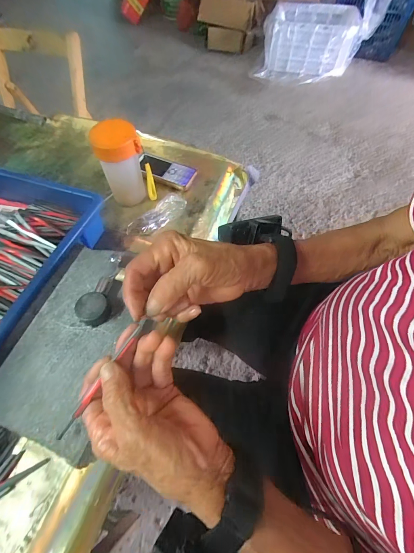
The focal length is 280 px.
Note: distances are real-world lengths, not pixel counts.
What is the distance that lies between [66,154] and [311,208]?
102.5 centimetres

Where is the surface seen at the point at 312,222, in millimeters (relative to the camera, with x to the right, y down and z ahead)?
(458, -237, 1214)

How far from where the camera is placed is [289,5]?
5.915ft

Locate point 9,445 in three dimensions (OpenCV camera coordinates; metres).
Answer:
(-0.230, 0.196, 0.323)

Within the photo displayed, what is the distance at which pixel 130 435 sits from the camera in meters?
0.174

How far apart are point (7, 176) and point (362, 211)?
1292 millimetres

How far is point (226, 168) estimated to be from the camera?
57.7cm

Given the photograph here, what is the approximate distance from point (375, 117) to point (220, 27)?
127.5 centimetres

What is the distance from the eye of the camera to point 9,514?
0.293m

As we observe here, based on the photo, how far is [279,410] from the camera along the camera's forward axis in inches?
15.77

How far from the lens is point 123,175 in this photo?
18.67 inches

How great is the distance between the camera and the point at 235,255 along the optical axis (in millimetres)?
224

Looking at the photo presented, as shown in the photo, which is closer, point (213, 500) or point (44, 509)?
point (213, 500)

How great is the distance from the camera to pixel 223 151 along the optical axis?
4.797ft

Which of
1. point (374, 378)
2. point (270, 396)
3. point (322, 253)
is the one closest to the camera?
point (374, 378)

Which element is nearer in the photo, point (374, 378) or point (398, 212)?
point (374, 378)

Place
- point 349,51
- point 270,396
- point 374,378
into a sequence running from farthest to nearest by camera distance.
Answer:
point 349,51 > point 270,396 > point 374,378

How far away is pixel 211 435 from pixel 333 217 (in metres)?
1.226

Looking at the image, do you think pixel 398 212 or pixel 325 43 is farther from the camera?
pixel 325 43

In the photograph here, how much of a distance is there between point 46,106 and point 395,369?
76.39 inches

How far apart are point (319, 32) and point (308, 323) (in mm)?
2119

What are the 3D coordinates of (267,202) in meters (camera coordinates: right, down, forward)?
(0.276, -0.343, 1.273)

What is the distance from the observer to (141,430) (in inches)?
6.92
